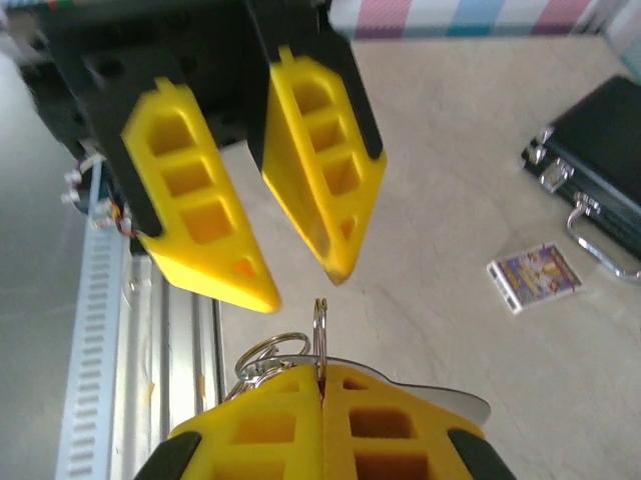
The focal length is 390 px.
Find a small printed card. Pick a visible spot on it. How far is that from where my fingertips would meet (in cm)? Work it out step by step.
Where the fingertips would meet: at (322, 389), depth ≈ 9.3 cm
Small printed card: at (531, 277), depth ≈ 42.7 cm
Ahead = object depth - fingertip depth = 42.7 - 9.3 = 33.4 cm
Right of the fingertips ≈ 23.4 cm
Down from the fingertips ≈ 0.4 cm
Straight-line distance = √(ahead² + right² + down²) = √(33.4² + 23.4² + 0.4²) = 40.8 cm
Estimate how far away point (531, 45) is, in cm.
67.9
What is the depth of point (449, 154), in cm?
53.0
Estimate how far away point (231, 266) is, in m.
0.098
